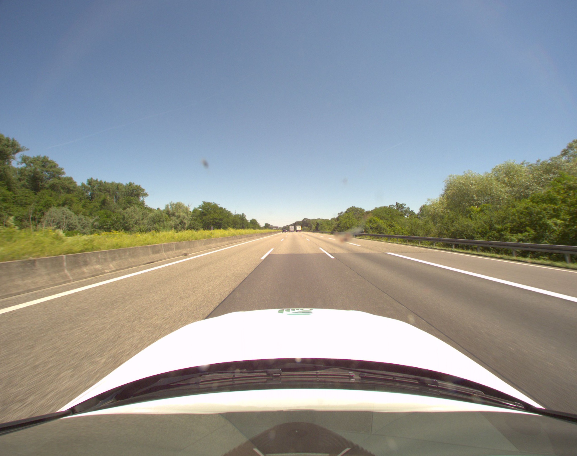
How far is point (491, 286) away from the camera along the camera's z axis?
5517mm

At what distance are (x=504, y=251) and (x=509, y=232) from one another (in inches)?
119

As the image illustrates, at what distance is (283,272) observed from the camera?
24.9 ft

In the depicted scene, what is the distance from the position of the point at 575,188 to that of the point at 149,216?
7232 centimetres

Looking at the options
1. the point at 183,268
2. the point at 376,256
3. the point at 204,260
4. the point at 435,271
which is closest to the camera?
the point at 435,271

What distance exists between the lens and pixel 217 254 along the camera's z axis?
1373 centimetres

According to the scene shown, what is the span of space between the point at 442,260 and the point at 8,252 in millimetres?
15140

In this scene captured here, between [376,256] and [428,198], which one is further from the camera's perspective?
[428,198]

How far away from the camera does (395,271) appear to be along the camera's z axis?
748 centimetres

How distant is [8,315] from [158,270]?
4.22m

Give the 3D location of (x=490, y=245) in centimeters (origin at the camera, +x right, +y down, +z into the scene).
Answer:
(1056, 101, 1155)

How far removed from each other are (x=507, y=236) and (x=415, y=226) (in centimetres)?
1106

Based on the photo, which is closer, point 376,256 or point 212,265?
point 212,265

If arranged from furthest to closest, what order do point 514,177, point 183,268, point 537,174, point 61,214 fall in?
point 61,214 > point 514,177 > point 537,174 > point 183,268

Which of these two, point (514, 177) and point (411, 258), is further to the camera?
point (514, 177)

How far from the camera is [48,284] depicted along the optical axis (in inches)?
236

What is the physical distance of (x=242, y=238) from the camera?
2973 cm

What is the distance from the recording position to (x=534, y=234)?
450 inches

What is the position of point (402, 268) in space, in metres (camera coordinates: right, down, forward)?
(4.12, 1.53, 8.08)

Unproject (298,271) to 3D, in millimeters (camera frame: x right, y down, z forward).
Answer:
(226, 1581, 7686)

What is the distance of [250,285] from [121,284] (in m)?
3.67

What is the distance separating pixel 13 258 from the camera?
564cm

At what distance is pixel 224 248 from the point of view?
18.1 m
